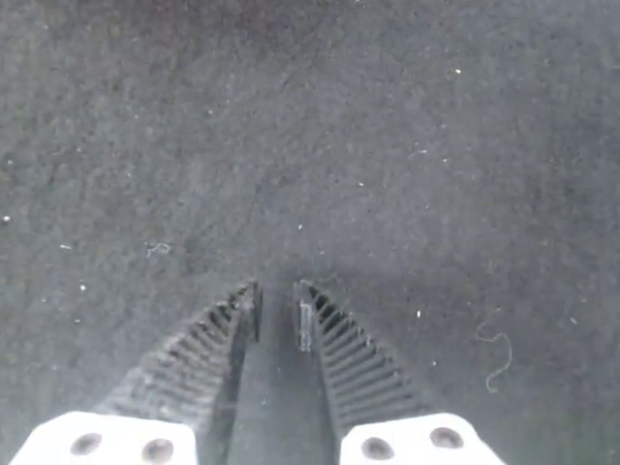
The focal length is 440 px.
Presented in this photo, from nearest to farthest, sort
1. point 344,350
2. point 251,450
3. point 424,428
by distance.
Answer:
1. point 424,428
2. point 344,350
3. point 251,450

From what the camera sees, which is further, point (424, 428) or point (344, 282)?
point (344, 282)

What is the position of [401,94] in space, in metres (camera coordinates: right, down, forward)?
(0.031, -0.043, 0.143)

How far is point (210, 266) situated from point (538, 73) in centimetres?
12.3

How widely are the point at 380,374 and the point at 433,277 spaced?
5.5 cm

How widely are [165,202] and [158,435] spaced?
8.3cm

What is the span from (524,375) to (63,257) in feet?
0.49

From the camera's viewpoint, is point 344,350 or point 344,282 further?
point 344,282

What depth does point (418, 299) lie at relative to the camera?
13.9 centimetres

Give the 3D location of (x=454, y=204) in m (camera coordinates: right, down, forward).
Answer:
(0.048, -0.007, 0.141)

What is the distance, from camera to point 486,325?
5.46 inches

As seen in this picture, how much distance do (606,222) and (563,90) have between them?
0.04m

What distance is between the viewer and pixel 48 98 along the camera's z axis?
0.14 meters

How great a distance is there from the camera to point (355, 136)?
14.2 cm

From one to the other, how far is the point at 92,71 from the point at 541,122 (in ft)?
0.48

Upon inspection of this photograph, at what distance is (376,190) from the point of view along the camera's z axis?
0.461ft

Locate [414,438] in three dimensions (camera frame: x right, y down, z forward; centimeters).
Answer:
(1.8, 3.5, 7.4)

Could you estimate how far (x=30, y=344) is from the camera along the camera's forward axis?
13.5cm

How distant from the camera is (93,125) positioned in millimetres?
140

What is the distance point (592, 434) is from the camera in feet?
0.45

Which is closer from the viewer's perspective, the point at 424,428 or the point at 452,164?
the point at 424,428

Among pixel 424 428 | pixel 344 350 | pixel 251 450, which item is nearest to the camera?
pixel 424 428

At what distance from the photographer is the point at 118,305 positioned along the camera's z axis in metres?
0.14
